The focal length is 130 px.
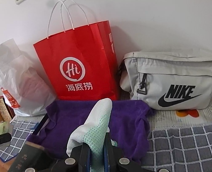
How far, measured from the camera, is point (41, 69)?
543 mm

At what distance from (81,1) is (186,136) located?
53.0 cm

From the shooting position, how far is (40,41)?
1.174ft

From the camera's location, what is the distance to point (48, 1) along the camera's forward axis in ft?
1.257

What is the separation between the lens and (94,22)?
416mm

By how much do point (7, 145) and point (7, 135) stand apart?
0.095 feet

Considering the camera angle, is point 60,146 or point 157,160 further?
point 60,146

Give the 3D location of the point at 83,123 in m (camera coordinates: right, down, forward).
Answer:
(-0.072, 0.117, 0.393)

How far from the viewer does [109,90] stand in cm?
40.7

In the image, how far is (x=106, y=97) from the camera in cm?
42.3

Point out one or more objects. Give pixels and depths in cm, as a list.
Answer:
- grey Nike pouch [174,80]: 32.5 cm

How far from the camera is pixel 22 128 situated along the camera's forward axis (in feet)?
1.376

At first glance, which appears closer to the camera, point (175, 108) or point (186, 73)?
point (186, 73)

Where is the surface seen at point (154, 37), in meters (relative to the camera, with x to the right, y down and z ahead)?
(0.169, -0.172, 0.410)

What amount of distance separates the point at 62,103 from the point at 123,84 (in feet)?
0.762

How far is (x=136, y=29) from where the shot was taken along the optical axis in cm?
40.7

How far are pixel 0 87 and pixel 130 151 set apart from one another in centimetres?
50.5
